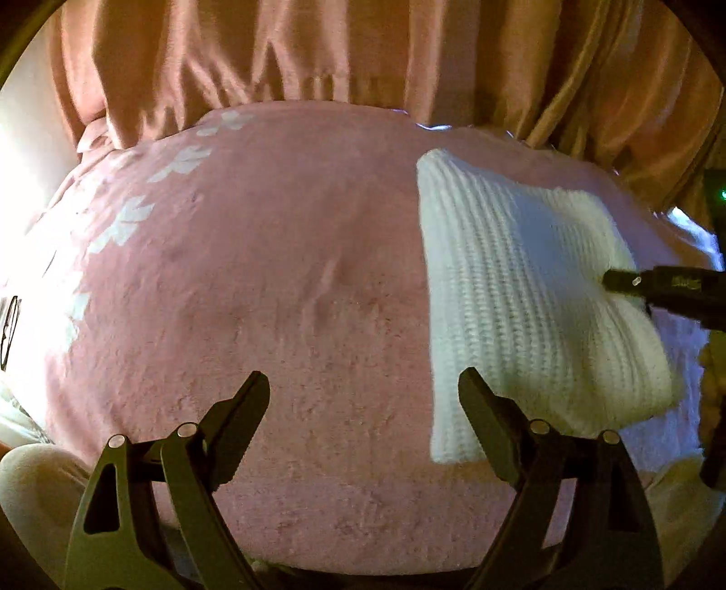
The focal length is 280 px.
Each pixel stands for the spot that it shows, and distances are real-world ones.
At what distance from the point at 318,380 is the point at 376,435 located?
56mm

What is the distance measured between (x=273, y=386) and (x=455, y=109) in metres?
0.51

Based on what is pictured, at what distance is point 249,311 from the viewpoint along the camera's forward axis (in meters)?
0.21

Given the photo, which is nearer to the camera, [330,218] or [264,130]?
[330,218]

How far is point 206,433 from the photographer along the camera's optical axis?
68 mm

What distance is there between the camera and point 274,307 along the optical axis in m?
0.22

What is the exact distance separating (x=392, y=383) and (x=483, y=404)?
0.11 metres

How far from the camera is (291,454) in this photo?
0.521 feet

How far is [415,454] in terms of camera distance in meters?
0.16

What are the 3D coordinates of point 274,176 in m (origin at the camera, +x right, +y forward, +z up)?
(-0.108, 0.319, 0.150)

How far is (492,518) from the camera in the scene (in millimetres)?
134

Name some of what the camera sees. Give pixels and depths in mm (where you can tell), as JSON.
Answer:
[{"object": "pink fuzzy blanket", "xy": [272, 295], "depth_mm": 224}, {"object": "orange curtain", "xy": [318, 50]}]

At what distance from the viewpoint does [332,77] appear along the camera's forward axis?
15.95 inches

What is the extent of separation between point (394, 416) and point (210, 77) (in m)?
0.61

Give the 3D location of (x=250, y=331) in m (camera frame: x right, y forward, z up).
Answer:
(-0.085, 0.205, -0.027)

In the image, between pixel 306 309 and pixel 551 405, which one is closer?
pixel 551 405

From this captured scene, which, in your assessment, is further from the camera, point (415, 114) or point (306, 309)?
point (415, 114)

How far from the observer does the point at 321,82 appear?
0.41 m
